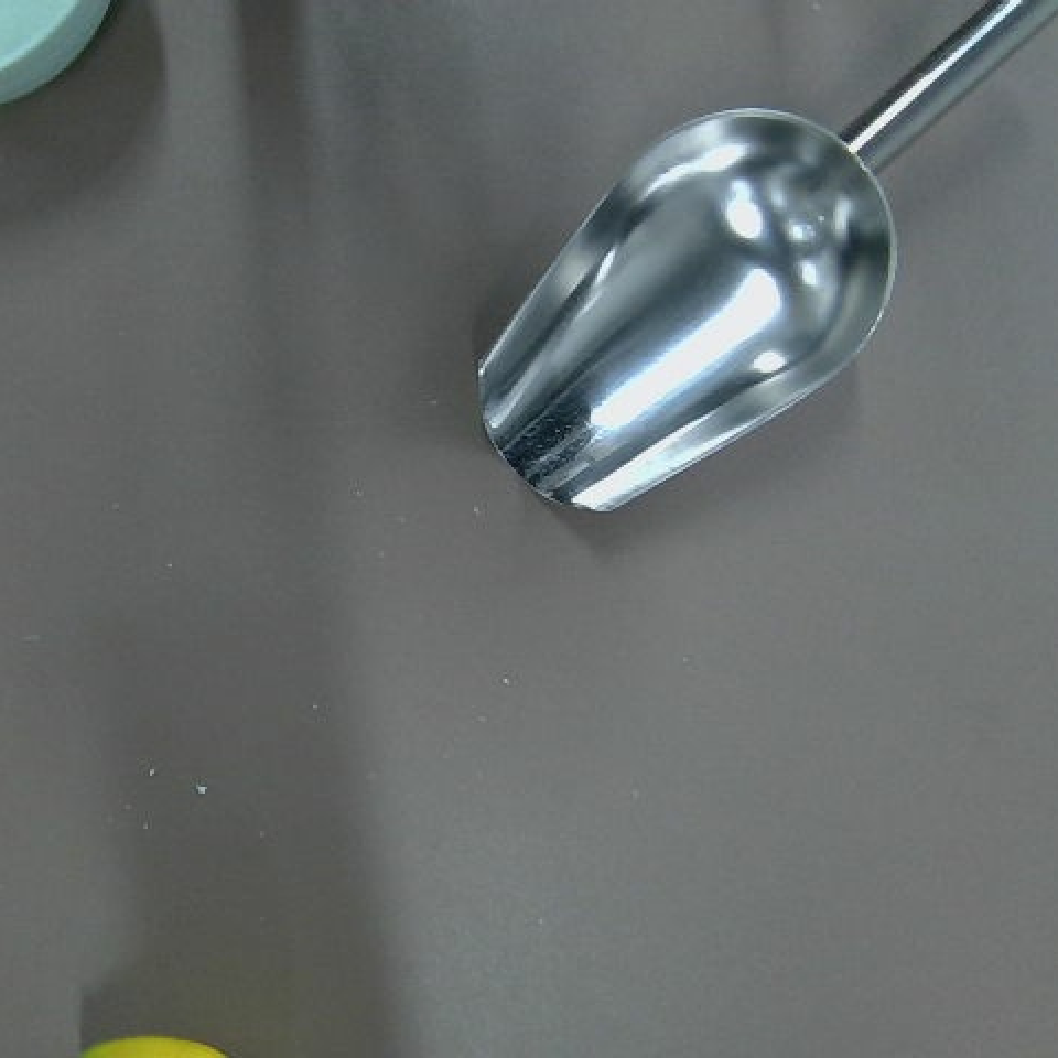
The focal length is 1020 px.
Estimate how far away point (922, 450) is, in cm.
36.6
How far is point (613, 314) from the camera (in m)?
0.349
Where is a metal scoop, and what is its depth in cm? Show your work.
Position in the image: (724, 281)
Endpoints: (675, 130), (881, 317)
Size in the image = √((881 − 675)² + (317 − 130)²) = 278 px
Actual size ≈ 9.0 cm
Distance = focal length × actual size ÷ size in the image = 1020 × 9.0 ÷ 278 = 33.0 cm
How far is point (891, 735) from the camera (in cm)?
36.2
